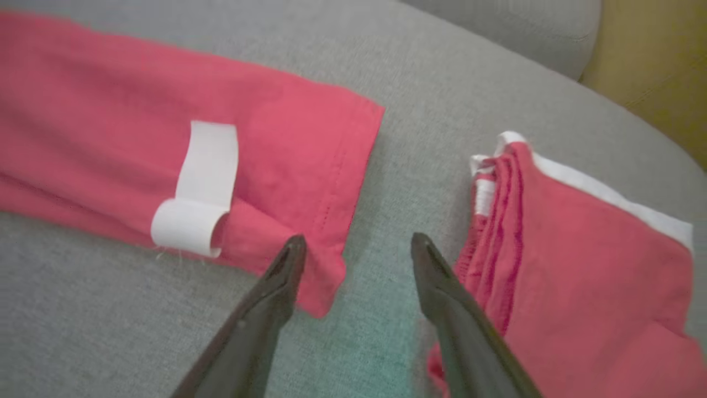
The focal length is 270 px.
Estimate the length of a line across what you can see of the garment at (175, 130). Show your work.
Actual size ≈ 10.3 cm
Edge pixels: (145, 246), (196, 52)
Size in pixels = √((196 - 145)² + (246 - 52)²) = 201 px
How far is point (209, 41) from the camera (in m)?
0.174
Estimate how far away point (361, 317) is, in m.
0.137
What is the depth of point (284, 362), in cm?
12.7
